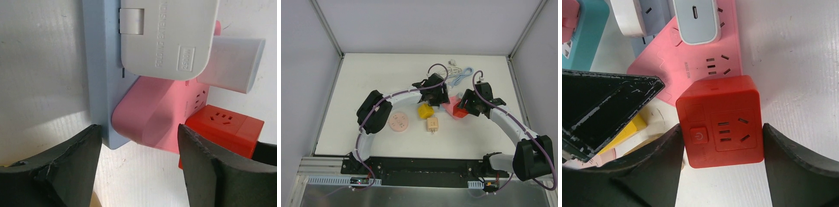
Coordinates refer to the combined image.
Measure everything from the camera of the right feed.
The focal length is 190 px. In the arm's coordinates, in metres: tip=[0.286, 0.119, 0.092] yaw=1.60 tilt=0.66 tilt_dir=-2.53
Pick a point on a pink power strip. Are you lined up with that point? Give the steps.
Pink power strip: at (693, 64)
Spot straight below the gripper: (725, 128)
Error right in the picture ≈ -0.050 m
Error up in the picture ≈ 0.043 m
Picture right, in the arm's axes = (cos(yaw), sin(yaw)) = (cos(1.60), sin(1.60)) = (-0.029, 1.000)
Picture up, in the arm's axes = (-sin(yaw), cos(yaw)) = (-1.000, -0.029)
Move = error right × picture right + error up × picture up = -0.050 × (-0.029, 1.000) + 0.043 × (-1.000, -0.029) = (-0.042, -0.051) m
New position = tip + move = (0.286, 0.119) + (-0.042, -0.051) = (0.244, 0.068) m
Length of the move = √((-0.042)² + (-0.051)²) = 0.066 m
Lined up (within 0.02 m)? 0.066 ≥ 0.02, so no
